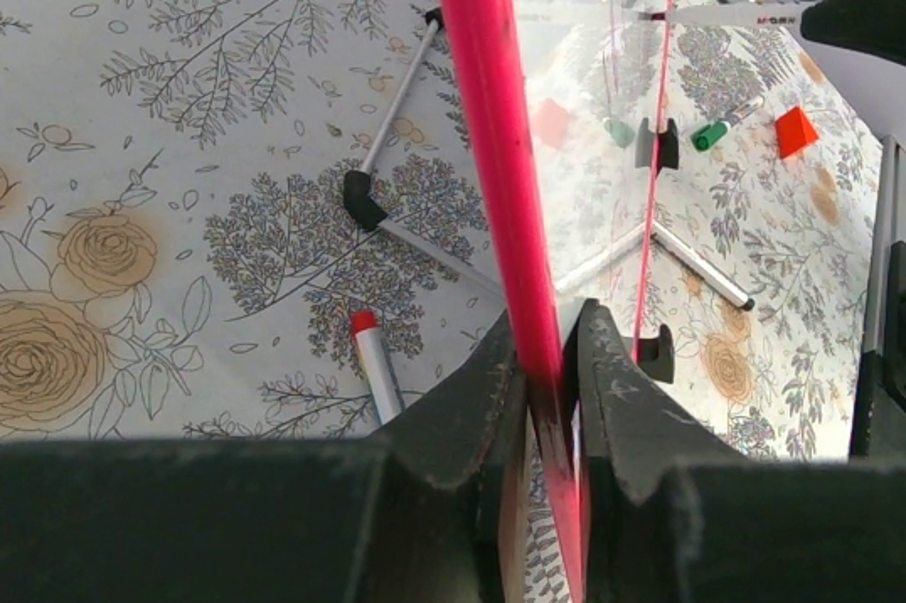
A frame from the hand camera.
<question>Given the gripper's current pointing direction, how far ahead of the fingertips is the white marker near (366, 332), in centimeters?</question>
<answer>5.9 cm from the fingertips.</answer>
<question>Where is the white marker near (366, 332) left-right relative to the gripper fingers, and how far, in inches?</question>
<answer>My estimate is 2.7 in to the left.</answer>
